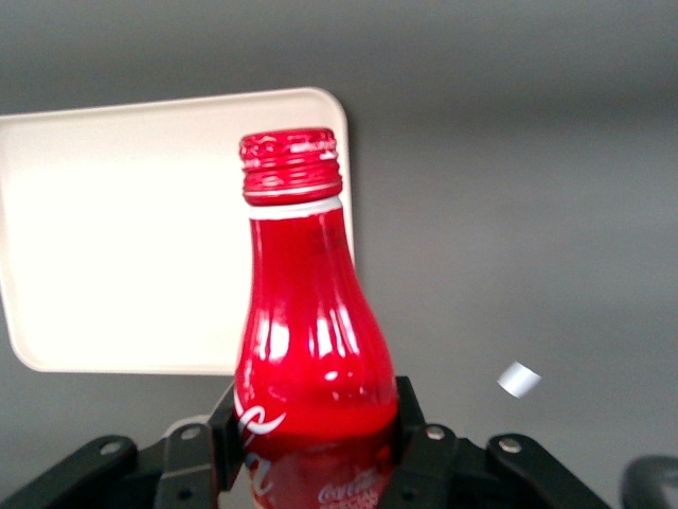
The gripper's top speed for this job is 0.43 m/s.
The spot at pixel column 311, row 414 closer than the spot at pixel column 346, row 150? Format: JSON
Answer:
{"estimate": true}
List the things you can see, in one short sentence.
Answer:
I can see a red bottle, a pale tray, black gripper parts and a small white patch on a grey surface.
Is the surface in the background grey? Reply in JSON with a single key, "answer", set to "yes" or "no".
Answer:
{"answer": "yes"}
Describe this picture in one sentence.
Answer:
A black gripper is around a red Coca-Cola bottle, with a pale rectangular tray behind it on a grey surface.
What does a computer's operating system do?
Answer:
It manages the computer's hardware and lets other programs run on it.
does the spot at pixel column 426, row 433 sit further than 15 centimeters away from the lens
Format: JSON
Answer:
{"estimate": false}
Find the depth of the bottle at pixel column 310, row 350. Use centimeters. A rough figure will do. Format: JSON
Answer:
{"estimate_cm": 11}
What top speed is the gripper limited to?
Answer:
0.43 m/s
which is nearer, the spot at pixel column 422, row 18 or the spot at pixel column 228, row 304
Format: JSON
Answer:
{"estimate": "spot at pixel column 422, row 18"}
